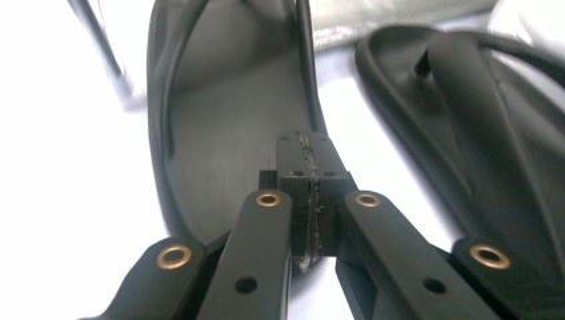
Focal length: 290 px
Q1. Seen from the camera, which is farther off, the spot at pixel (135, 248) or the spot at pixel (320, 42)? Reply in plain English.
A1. The spot at pixel (320, 42) sits farther back.

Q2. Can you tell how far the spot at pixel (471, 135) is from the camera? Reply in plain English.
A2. Depth: 14.6 cm.

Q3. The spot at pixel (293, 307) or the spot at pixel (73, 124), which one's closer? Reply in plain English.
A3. That would be the spot at pixel (293, 307).

